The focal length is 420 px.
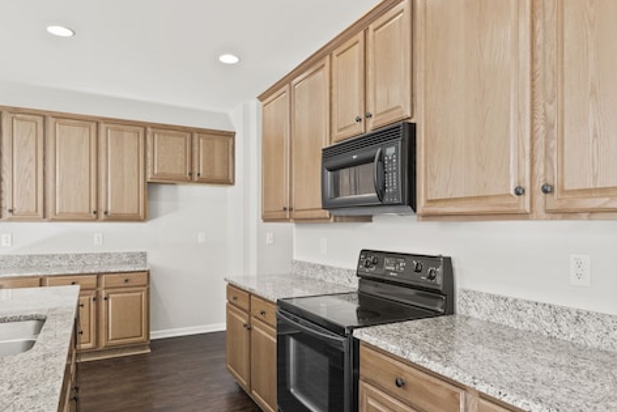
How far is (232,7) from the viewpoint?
8.65ft

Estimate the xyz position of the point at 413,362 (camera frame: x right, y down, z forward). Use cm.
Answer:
(35, 52, 135)

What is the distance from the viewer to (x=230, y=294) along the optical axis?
3.21 meters

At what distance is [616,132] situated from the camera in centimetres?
112

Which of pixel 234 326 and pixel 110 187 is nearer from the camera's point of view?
pixel 234 326

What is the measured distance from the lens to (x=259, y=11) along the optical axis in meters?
2.68

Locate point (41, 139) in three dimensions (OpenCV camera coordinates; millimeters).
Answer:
(-2514, -621, 4085)

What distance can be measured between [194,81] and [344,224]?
217 cm

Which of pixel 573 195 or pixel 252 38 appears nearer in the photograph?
pixel 573 195

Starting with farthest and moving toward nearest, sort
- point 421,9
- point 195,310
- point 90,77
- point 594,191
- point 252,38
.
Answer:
point 195,310, point 90,77, point 252,38, point 421,9, point 594,191

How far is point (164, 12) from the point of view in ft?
8.89

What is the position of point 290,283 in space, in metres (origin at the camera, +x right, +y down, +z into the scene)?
(-0.12, 0.56, 2.97)

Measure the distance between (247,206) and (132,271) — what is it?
4.59ft

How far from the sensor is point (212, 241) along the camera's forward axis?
514 centimetres

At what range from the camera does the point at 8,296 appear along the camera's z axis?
7.69ft

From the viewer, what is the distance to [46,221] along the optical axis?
162 inches

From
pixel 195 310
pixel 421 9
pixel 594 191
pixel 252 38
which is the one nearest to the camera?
pixel 594 191

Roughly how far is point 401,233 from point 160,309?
3.47m

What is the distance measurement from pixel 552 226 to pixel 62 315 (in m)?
2.08

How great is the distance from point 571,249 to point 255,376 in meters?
2.07

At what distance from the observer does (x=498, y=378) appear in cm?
110

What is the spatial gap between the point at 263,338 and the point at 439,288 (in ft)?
3.97

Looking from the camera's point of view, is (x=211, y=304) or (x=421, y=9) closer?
(x=421, y=9)
